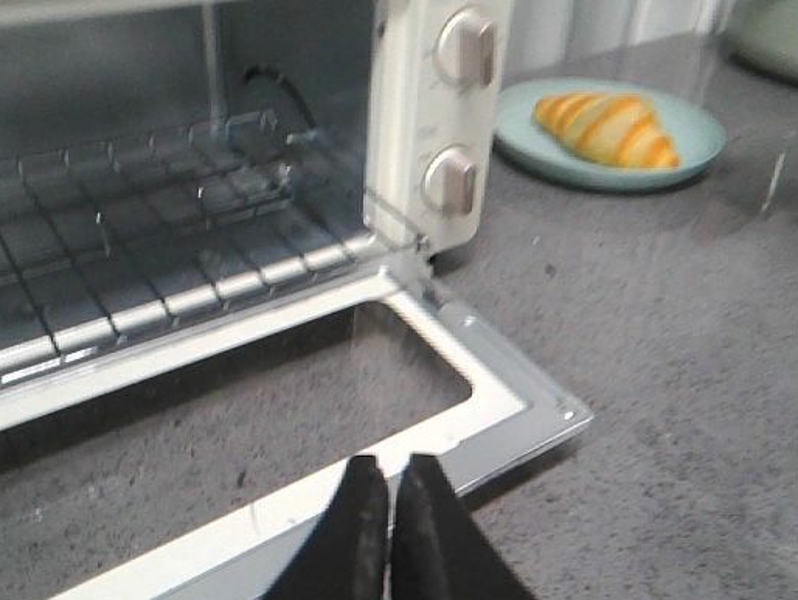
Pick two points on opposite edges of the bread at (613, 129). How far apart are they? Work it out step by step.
Actual size: about 9.6 cm
Edge pixels: (547, 129), (662, 129)
Size in the image = 662 - 547 = 115 px
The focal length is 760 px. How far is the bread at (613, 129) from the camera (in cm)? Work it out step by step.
Distance = focal length * actual size / size in the image = 760 * 9.6 / 115 = 63.4 cm
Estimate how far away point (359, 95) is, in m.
0.424
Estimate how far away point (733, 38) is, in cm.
86.5
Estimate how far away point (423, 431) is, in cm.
33.7
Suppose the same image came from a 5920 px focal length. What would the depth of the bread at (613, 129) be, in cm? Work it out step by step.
Distance = focal length * actual size / size in the image = 5920 * 9.6 / 115 = 494.2 cm
